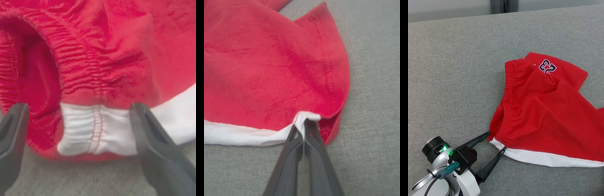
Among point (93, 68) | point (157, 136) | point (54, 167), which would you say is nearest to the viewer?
point (157, 136)

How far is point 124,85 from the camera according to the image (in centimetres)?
11.0

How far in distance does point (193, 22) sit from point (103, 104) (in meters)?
0.126

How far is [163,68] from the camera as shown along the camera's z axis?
16.2cm

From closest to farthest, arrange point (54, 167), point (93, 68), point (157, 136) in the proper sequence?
point (157, 136) → point (93, 68) → point (54, 167)

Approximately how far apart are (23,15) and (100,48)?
41 millimetres

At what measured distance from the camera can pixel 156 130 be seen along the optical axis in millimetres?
88

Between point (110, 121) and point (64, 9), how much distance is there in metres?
0.066

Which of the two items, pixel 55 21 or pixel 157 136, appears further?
pixel 55 21

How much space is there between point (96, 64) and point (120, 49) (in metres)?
0.014

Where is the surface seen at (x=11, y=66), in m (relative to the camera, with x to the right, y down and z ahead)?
(-0.047, -0.017, 0.135)

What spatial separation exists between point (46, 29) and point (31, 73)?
0.120ft

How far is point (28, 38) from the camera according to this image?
0.465 ft

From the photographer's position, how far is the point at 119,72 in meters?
0.109

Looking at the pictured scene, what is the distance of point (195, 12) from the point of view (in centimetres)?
19.4

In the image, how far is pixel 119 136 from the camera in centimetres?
10.7

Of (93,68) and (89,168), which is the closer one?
(93,68)

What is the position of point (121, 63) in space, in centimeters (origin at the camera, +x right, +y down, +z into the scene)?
(1.0, -1.5, 11.1)

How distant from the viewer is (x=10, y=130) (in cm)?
8.5

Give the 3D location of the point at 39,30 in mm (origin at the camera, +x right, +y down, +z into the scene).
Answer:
(-27, -30, 113)

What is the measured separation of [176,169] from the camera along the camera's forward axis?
0.243ft

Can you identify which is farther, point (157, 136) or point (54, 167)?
point (54, 167)

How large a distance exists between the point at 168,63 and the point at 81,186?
0.093 metres
